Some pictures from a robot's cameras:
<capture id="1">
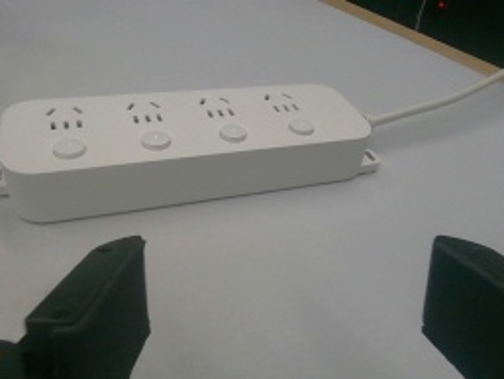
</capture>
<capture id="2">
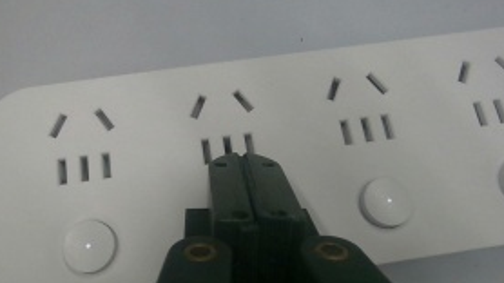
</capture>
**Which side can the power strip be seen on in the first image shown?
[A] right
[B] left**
B

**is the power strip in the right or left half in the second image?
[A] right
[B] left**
B

